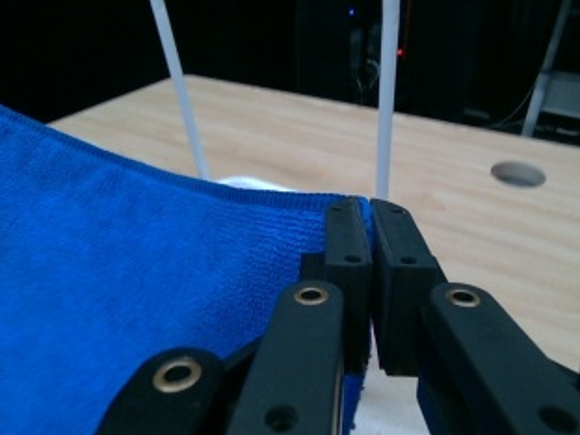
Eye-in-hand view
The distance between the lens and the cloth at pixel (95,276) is 188 mm.
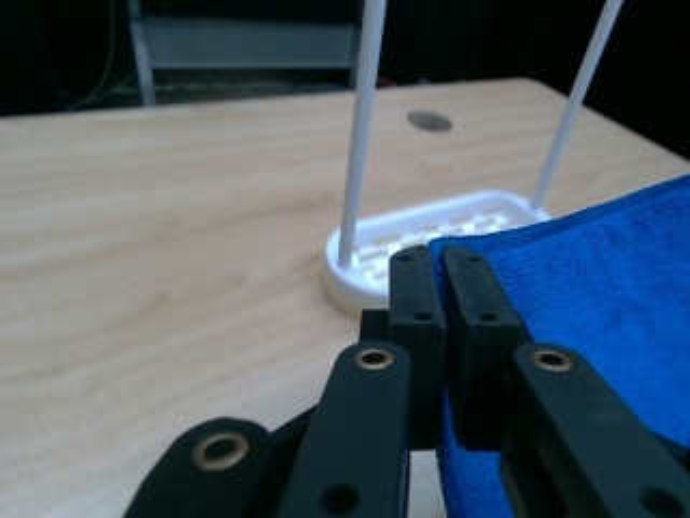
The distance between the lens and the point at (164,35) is 1465 mm.
